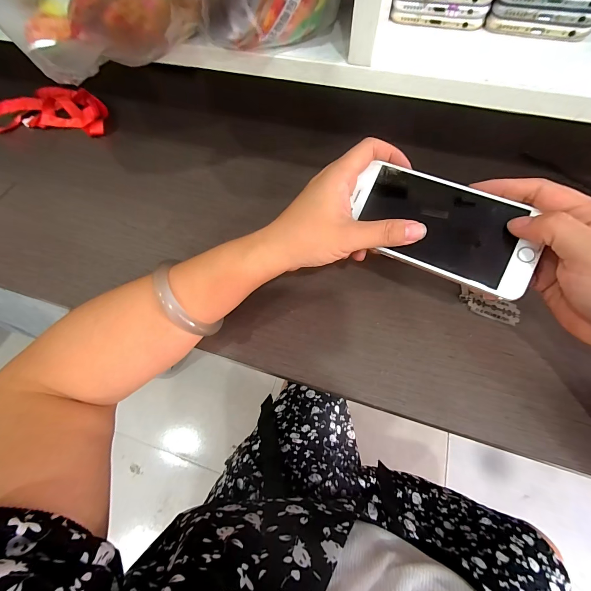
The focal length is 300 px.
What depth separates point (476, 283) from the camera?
0.679 ft

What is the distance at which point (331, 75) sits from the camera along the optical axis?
20.3 cm

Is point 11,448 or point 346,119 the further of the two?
point 346,119

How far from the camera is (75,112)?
0.384 meters

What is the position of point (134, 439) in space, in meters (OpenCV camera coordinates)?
(-0.529, 0.469, 0.995)

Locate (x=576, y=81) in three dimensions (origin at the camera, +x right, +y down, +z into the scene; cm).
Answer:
(18.1, -13.9, 18.8)

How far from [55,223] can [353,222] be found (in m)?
0.341

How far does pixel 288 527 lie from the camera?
0.752ft

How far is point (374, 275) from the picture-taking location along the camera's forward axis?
283 millimetres

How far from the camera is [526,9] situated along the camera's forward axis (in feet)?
0.617

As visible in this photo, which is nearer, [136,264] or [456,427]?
[456,427]

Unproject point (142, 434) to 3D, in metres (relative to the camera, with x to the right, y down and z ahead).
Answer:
(-0.507, 0.458, 1.005)

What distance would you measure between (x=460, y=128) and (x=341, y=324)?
0.276m

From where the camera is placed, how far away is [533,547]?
0.484 meters

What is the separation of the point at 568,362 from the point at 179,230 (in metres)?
0.371

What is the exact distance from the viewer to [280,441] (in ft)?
1.663

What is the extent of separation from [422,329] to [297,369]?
113 millimetres

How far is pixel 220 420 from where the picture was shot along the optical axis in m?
1.050

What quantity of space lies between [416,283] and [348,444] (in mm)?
414

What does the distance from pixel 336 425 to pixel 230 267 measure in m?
0.456

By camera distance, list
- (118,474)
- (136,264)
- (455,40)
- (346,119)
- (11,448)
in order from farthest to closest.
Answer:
1. (118,474)
2. (346,119)
3. (136,264)
4. (455,40)
5. (11,448)

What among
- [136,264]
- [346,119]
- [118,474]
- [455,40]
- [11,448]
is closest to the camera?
[11,448]

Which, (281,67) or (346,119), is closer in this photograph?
(281,67)
